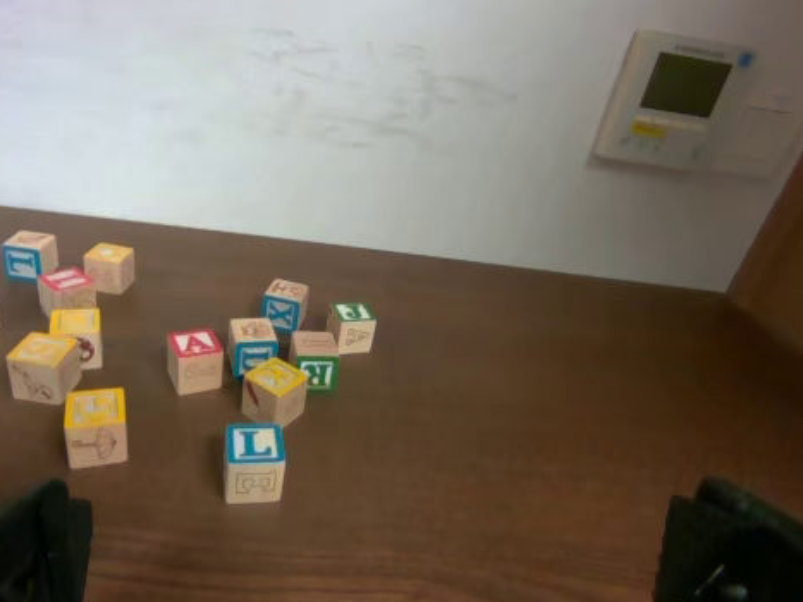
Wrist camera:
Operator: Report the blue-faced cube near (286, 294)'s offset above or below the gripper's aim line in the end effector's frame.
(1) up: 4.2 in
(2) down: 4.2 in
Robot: (2) down: 4.2 in
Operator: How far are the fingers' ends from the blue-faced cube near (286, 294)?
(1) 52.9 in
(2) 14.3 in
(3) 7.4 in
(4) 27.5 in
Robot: (2) 14.3 in
